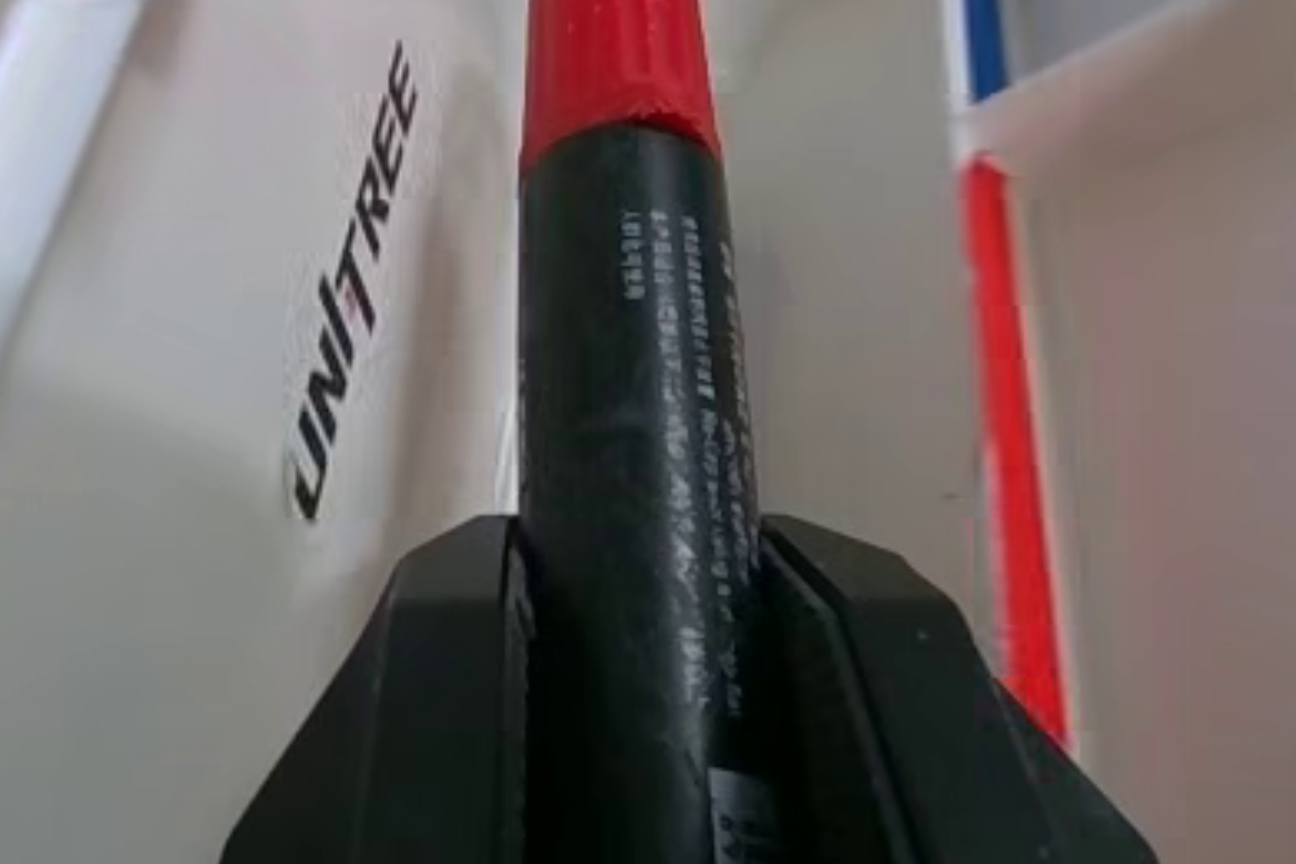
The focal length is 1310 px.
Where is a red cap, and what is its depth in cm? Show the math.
Pixel: (619, 18)
Edge pixels: (531, 51), (703, 33)
Apparent size = sqrt((703 - 531)^2 + (51 - 33)^2) = 173 px
Physical size: about 1.6 cm
Distance = focal length * physical size / apparent size = 1310 * 1.6 / 173 = 12.1 cm
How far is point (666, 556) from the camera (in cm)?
8.7
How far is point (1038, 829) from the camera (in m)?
0.06
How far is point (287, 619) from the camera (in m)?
0.11
